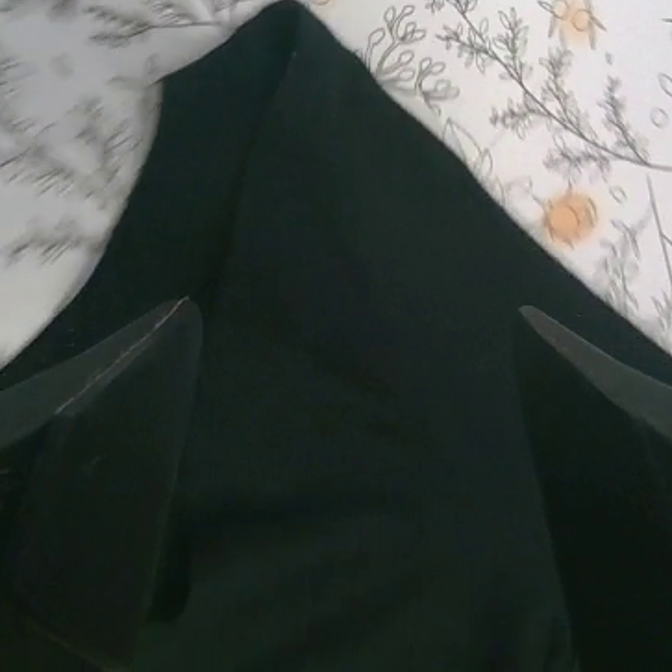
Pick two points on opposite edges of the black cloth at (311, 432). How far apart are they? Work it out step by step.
Actual size ≈ 16.9 cm
Edges: (163, 589), (510, 222)
Apparent size = √((510 - 163)² + (589 - 222)²) = 505 px
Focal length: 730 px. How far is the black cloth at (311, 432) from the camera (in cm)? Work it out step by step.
Depth = focal length · actual size / apparent size = 730 · 16.9 / 505 = 24.4 cm
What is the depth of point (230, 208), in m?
0.219
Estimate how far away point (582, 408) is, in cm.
10.5
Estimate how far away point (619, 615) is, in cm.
9.0
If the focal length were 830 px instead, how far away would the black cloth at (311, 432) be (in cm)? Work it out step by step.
Depth = focal length · actual size / apparent size = 830 · 16.9 / 505 = 27.8 cm
